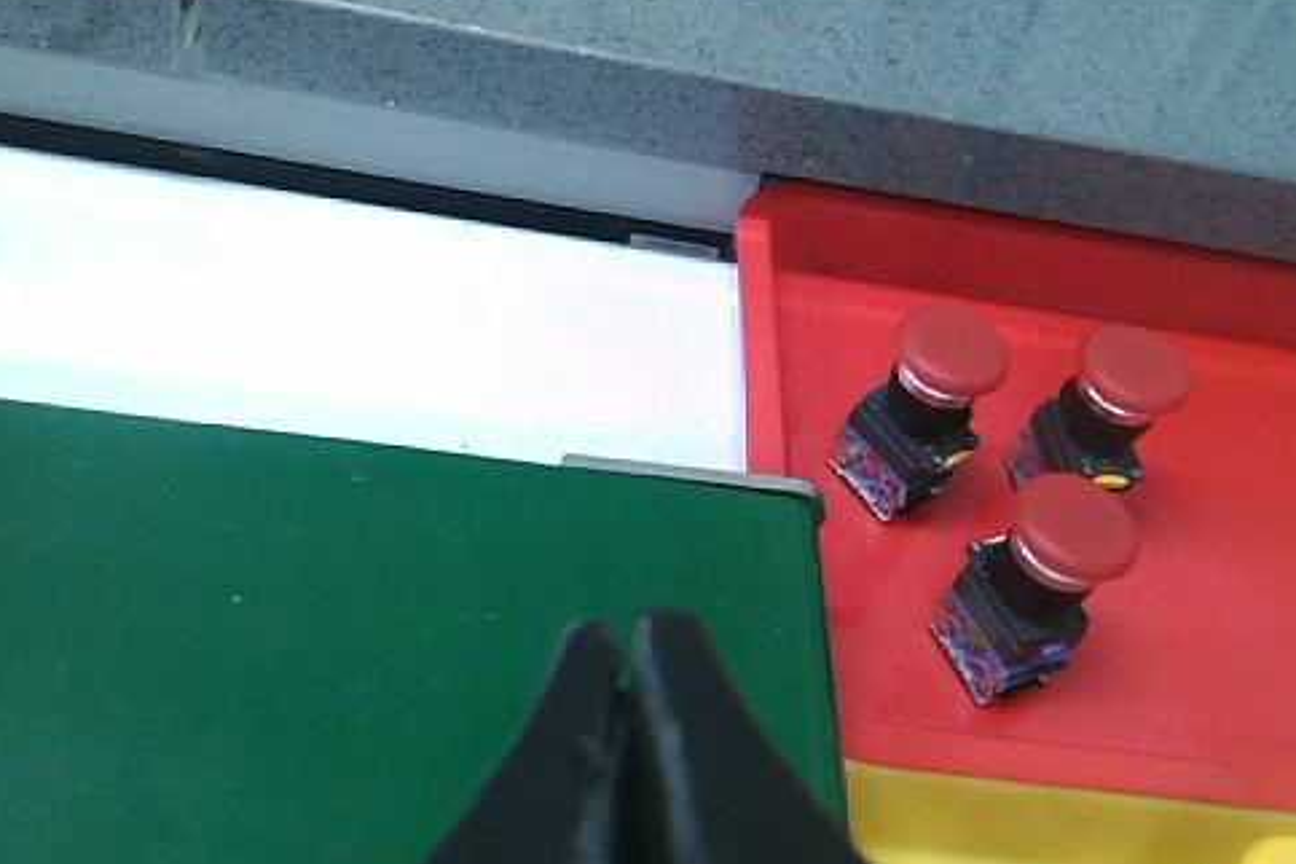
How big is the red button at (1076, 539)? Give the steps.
Real span ~ 3.4 cm
Opposite edges: (1045, 476), (1098, 582)
Span in pixels = sqrt((1098 - 1045)**2 + (582 - 476)**2) = 119 px
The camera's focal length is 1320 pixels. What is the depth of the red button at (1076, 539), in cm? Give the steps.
Depth = focal length * real span / span in pixels = 1320 * 3.4 / 119 = 37.7 cm
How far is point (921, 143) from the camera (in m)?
0.496
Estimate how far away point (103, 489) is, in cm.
34.6
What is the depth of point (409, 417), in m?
0.467
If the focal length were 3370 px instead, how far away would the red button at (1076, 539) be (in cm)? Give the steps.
Depth = focal length * real span / span in pixels = 3370 * 3.4 / 119 = 96.3 cm
